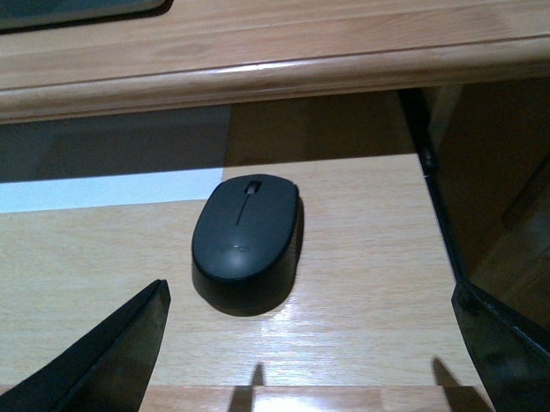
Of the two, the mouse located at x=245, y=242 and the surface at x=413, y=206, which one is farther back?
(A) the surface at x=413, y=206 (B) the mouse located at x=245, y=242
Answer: (A)
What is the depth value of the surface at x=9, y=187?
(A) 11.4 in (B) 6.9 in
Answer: (A)
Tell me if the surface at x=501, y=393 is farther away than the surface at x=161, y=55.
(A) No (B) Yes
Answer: (A)
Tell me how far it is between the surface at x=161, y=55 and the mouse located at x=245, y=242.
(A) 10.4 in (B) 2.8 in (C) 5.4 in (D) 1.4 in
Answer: (C)
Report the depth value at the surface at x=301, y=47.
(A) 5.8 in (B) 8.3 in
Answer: (B)
